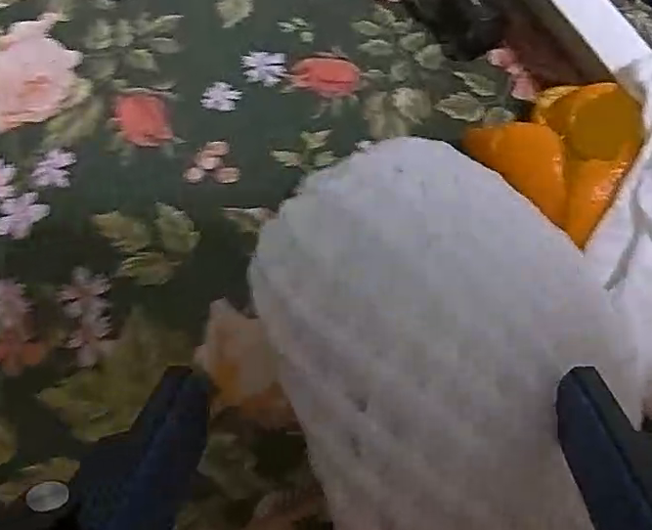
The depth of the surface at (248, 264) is 16 centimetres.
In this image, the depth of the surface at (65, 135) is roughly 16 centimetres.
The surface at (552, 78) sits 21 centimetres from the camera.
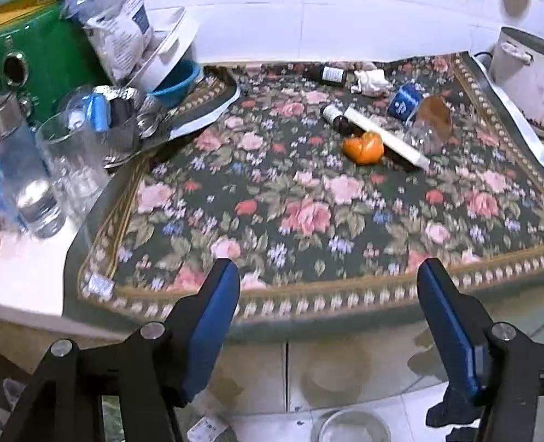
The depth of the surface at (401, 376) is 65 centimetres.
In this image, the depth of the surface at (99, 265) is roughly 33 centimetres.
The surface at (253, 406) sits 75 centimetres from the camera.
